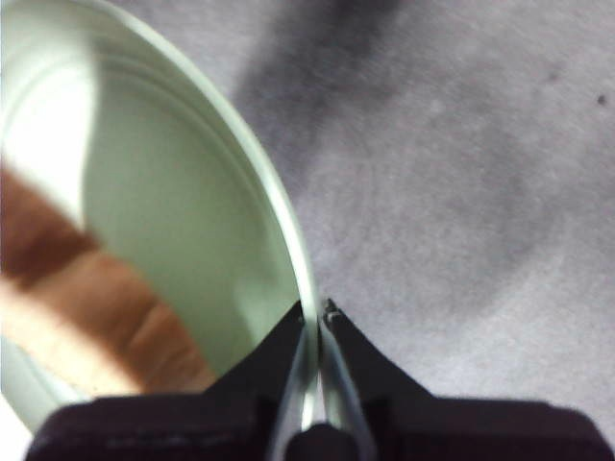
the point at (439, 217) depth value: 23.4 cm
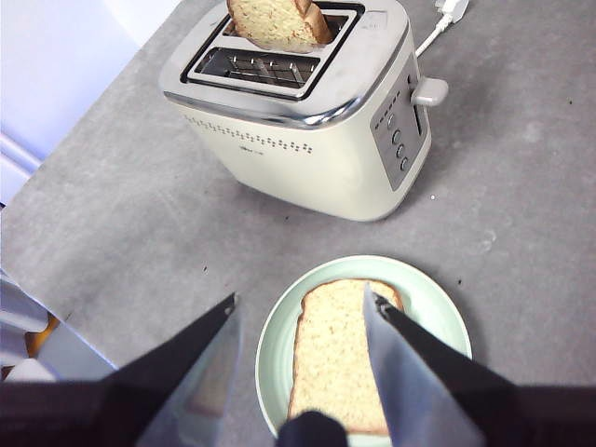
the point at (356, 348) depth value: 39.4 cm
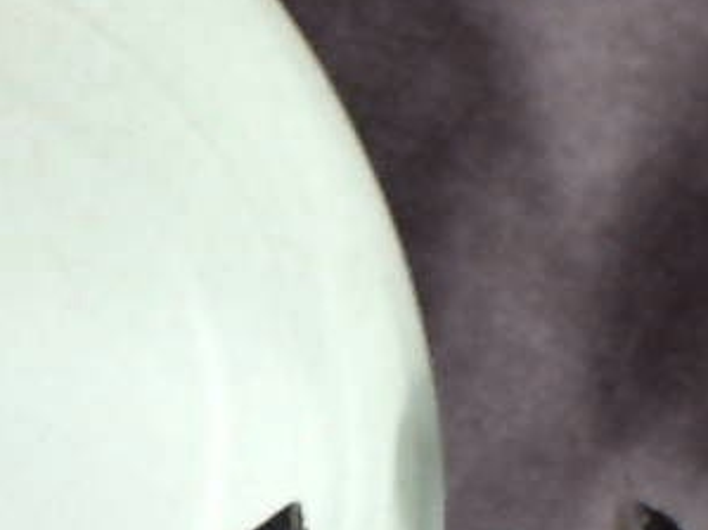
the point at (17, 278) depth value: 16.4 cm
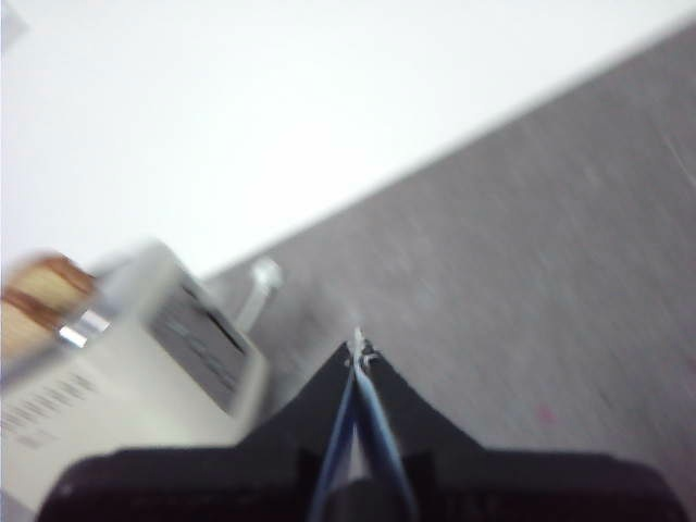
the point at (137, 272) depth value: 39.4 cm
